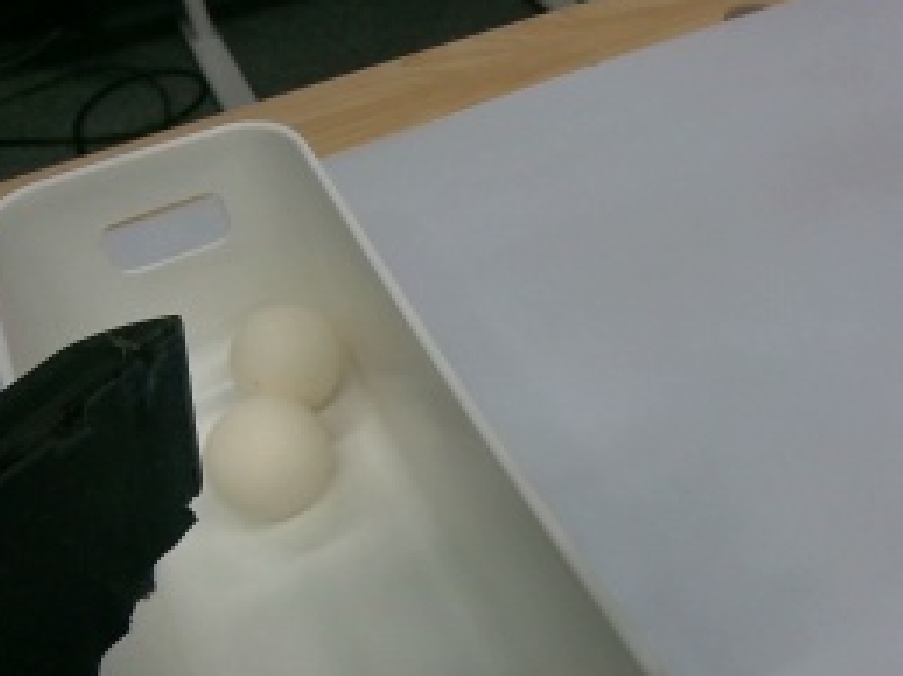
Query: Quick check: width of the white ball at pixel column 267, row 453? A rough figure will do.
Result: 4 cm.
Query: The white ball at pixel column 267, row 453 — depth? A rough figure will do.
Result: 25 cm.
